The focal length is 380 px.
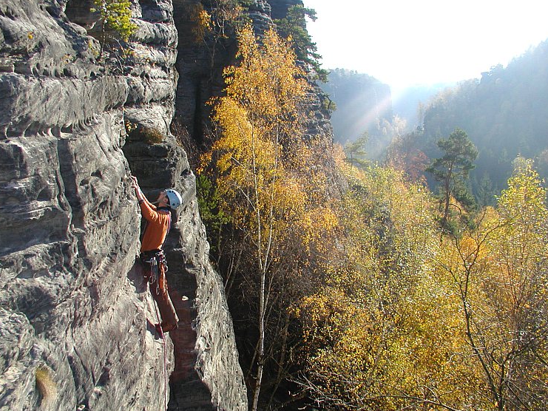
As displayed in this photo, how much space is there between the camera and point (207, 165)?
17921mm

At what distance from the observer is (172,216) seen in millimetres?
9203

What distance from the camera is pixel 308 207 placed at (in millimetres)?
18471

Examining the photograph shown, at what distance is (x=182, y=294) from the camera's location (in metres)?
9.26

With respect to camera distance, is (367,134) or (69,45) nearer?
(69,45)

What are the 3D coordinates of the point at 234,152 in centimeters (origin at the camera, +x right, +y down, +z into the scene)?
(-162, -219, 1590)

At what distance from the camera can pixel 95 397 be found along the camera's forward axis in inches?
211

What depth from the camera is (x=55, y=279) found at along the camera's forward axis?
4.71m

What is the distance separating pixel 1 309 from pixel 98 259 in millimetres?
1649

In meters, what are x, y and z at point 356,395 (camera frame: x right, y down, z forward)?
(2.60, 5.97, 12.11)

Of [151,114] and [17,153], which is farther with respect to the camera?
[151,114]

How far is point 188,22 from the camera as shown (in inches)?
881

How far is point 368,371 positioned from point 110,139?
35.4 ft

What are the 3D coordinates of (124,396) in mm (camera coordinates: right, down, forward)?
(-2366, 3028, 6115)

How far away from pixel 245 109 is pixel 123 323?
11372 mm

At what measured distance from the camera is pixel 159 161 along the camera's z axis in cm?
912

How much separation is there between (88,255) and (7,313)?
1.41 meters

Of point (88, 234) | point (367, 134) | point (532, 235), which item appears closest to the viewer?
point (88, 234)

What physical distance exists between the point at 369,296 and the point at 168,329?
30.4ft

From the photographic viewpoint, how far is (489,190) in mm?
62295

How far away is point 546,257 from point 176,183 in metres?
10.1

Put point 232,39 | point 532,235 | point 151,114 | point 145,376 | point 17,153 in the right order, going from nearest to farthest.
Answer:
point 17,153
point 145,376
point 151,114
point 532,235
point 232,39

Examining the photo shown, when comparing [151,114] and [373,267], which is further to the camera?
[373,267]
